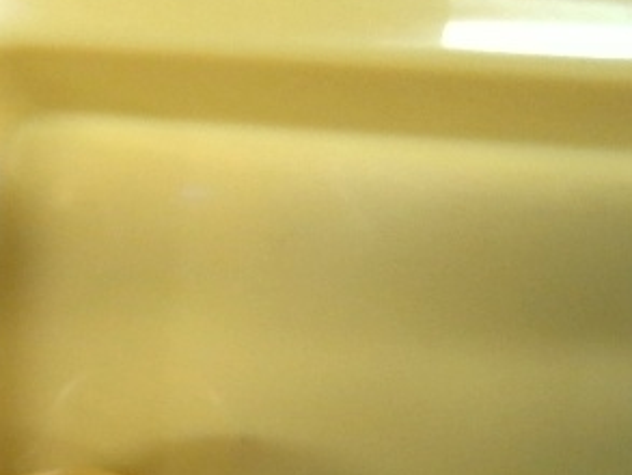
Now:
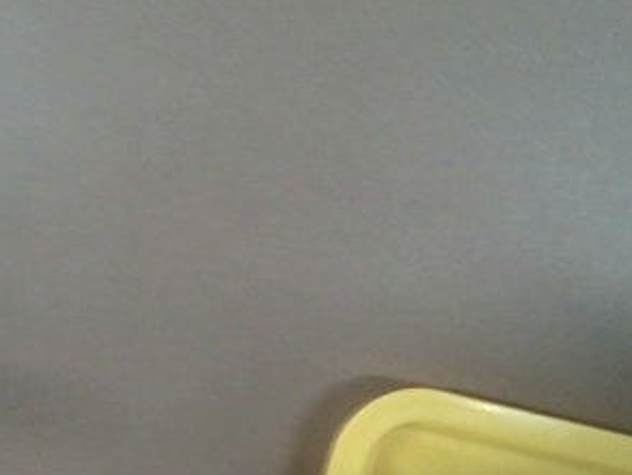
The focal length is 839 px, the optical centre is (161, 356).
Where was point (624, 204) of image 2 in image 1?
out of view
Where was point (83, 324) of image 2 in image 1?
out of view
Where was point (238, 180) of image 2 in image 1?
out of view
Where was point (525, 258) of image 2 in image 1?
out of view
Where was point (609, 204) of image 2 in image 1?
out of view
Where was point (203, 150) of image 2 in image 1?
out of view
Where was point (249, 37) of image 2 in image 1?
out of view
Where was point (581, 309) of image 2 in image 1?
out of view
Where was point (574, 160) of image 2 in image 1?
out of view
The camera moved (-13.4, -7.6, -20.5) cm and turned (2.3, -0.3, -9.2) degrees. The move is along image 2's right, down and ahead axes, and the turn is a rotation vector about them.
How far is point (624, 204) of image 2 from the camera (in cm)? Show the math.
In image 1: out of view, so can't triangulate
Estimated depth: about 35.3 cm
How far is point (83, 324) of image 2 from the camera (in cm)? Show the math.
In image 1: out of view, so can't triangulate
Estimated depth: about 39.4 cm
